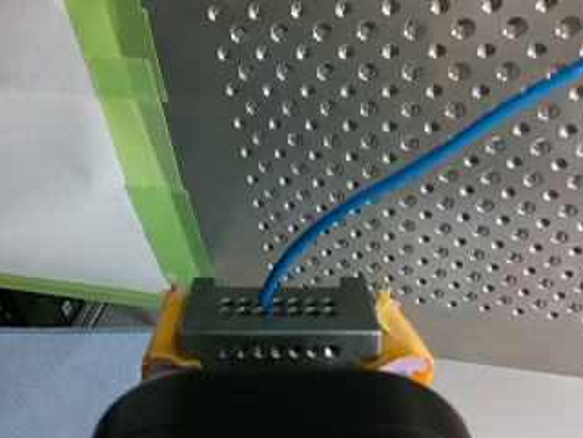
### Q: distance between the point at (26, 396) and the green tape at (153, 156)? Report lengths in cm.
Somewhere around 31.3 centimeters.

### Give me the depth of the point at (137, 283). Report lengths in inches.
It's roughly 17.6 inches from the lens.

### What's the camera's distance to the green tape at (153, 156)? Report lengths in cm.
33.6 centimeters.

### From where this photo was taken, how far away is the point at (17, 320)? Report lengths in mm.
Approximately 881 millimeters.

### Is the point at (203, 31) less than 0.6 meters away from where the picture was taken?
yes

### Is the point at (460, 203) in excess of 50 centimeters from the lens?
no

